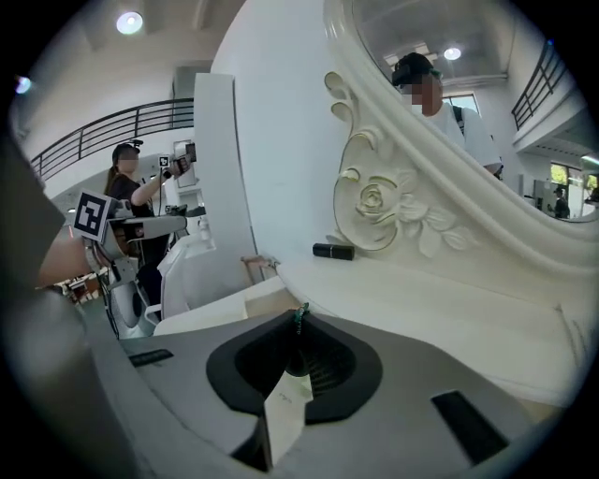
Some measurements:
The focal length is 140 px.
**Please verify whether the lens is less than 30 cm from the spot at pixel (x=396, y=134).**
yes

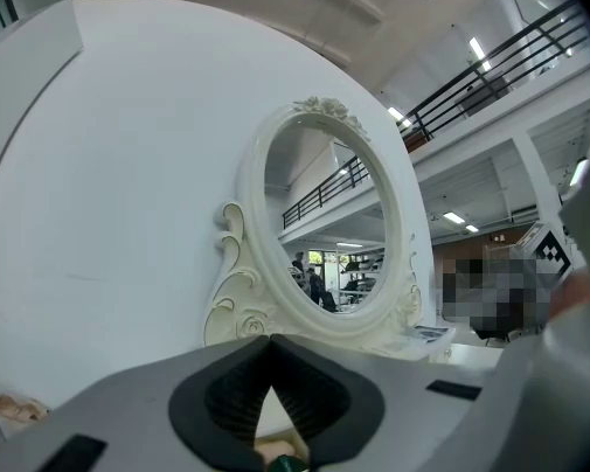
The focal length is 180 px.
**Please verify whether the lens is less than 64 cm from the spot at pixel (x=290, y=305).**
yes

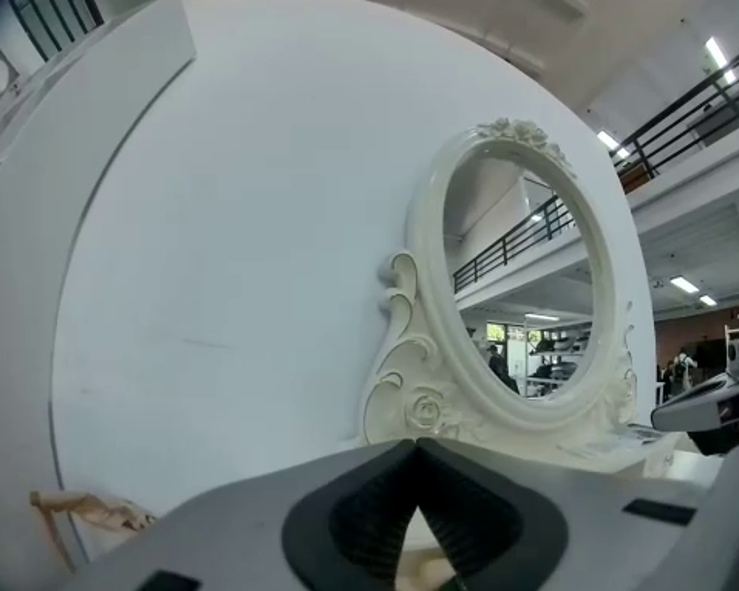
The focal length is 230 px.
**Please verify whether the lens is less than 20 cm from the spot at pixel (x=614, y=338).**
no

